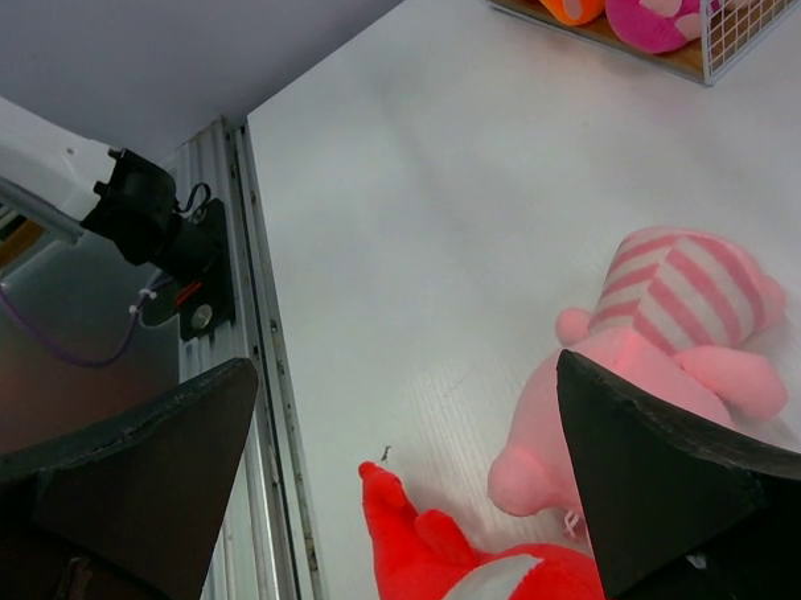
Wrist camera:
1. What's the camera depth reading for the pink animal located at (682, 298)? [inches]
11 inches.
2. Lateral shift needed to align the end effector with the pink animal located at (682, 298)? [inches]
Right: 6 inches.
